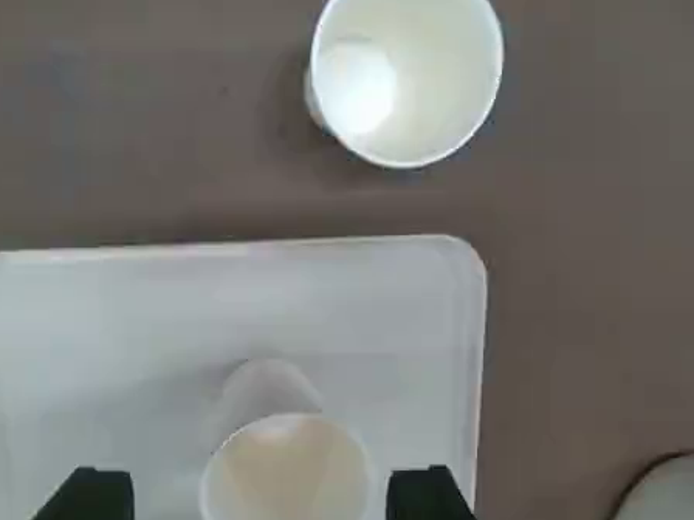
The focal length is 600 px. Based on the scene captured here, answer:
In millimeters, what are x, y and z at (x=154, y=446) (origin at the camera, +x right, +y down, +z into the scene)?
(-115, 112, 345)

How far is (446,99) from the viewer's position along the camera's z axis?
11.17 inches

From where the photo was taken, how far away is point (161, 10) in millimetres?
314

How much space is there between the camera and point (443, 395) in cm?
38.0

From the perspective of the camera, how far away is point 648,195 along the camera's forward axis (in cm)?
39.4

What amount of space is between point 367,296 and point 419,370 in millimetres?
59

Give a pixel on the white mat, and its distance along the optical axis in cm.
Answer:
(143,330), 33.3 cm

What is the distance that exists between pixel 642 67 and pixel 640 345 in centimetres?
17.8

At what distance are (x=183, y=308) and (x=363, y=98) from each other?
156 millimetres

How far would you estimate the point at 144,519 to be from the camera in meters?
0.351

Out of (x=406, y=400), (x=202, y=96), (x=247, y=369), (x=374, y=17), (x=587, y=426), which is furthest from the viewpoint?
(x=587, y=426)

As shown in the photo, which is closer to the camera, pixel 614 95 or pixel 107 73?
pixel 107 73

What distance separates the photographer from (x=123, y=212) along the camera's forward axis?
0.325 meters

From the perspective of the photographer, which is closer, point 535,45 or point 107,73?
point 107,73

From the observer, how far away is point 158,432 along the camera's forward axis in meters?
0.344

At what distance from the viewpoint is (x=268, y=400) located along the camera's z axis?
29.9 centimetres

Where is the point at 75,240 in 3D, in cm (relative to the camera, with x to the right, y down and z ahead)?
(-15.0, -1.1, 32.1)

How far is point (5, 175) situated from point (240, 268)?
135mm
